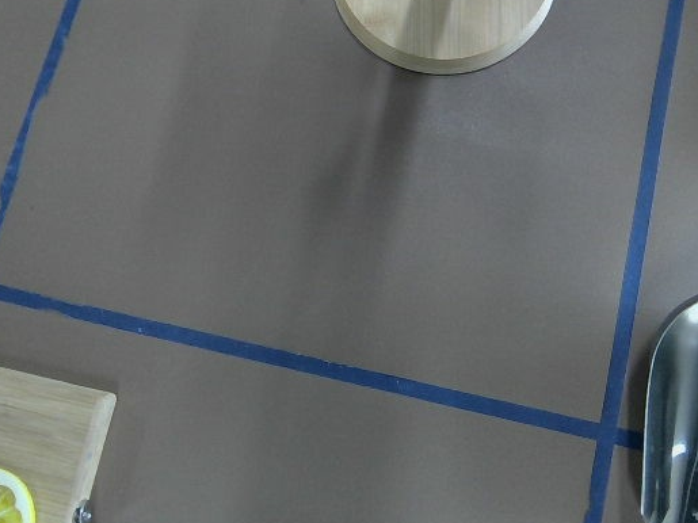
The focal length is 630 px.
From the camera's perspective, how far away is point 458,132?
0.398 meters

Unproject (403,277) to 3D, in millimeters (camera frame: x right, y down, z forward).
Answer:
(34, 10, 387)

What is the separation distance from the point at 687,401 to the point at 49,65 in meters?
0.450

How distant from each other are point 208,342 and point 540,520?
0.727 feet

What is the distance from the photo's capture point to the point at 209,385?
1.268ft

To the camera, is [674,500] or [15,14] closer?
[674,500]

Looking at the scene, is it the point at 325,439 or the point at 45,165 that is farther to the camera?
the point at 45,165

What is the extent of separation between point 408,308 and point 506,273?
6.4cm

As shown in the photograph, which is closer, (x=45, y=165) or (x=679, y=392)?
(x=679, y=392)

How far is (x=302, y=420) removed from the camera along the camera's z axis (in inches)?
14.94

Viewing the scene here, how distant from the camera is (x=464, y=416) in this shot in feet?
1.222

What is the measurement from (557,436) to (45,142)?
0.373 m

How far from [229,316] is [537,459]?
0.665 feet

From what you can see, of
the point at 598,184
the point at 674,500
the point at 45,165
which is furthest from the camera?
the point at 45,165

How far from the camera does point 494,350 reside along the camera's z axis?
0.377 metres

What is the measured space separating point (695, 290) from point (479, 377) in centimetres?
14.2

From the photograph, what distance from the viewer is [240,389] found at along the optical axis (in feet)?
1.262

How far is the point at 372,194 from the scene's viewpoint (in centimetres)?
39.7

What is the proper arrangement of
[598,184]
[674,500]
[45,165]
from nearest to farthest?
1. [674,500]
2. [598,184]
3. [45,165]

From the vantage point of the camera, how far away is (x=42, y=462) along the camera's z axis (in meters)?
0.373

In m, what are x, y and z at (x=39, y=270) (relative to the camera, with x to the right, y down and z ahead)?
(-0.195, 0.005, 0.405)

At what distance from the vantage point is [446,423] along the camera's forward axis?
373mm

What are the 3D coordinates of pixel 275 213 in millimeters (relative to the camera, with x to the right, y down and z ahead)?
(-46, -31, 399)
